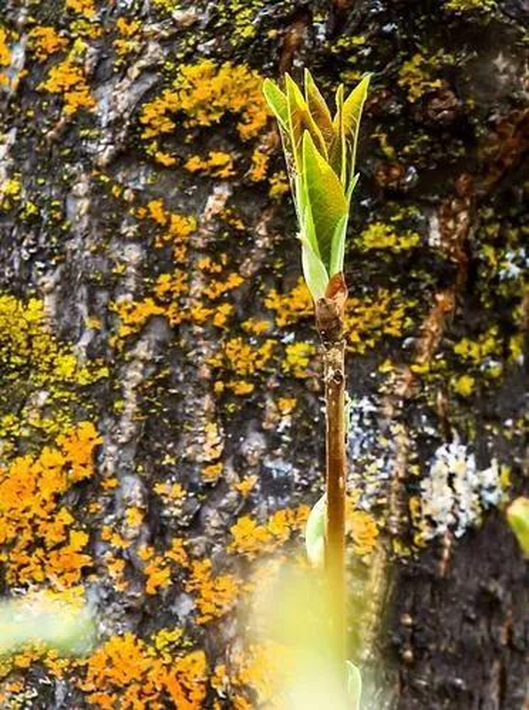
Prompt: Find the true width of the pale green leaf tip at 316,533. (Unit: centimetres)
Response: Approximately 0.5 centimetres

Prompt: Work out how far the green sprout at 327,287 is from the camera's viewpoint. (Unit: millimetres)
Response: Approximately 271 millimetres

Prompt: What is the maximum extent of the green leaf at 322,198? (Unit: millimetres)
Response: Approximately 28 millimetres

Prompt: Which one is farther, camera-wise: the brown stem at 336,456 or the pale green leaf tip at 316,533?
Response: The pale green leaf tip

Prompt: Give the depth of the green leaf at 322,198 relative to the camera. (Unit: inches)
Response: Approximately 10.4 inches

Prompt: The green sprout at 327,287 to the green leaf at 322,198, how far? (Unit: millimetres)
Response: Approximately 19 millimetres

